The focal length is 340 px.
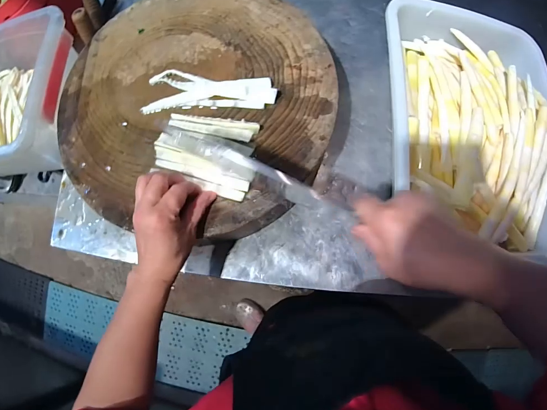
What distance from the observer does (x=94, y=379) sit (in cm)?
29.2

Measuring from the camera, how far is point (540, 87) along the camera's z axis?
0.408 meters

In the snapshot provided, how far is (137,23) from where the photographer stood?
45.2cm

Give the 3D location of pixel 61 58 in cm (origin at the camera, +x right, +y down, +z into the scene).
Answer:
(-30.0, -21.2, 39.0)

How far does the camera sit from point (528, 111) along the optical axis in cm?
37.5

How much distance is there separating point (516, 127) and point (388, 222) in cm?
31.2

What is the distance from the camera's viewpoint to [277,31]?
0.444 m

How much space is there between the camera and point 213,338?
1.184 metres

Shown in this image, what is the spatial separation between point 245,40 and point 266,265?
1.075ft

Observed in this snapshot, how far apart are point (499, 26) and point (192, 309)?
1259mm

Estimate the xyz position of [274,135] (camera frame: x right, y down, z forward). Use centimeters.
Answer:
(0.2, -8.5, 41.7)

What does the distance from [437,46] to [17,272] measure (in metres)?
1.725

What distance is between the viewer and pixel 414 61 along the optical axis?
48.0 centimetres

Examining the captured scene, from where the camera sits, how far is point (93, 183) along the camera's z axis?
0.408m

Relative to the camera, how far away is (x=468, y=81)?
0.432 metres

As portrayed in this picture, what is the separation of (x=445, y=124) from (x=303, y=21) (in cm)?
25.1

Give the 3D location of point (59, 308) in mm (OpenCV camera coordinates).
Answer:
(-880, 445, 1175)

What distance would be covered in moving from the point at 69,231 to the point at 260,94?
1.278 ft
